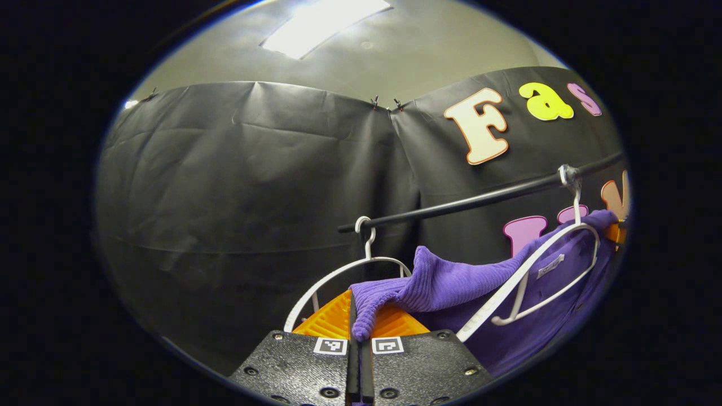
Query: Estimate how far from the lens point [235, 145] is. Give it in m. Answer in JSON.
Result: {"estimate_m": 0.356}
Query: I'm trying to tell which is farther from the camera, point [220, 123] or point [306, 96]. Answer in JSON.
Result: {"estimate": "point [306, 96]"}
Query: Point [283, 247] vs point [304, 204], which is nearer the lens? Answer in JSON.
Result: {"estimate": "point [283, 247]"}
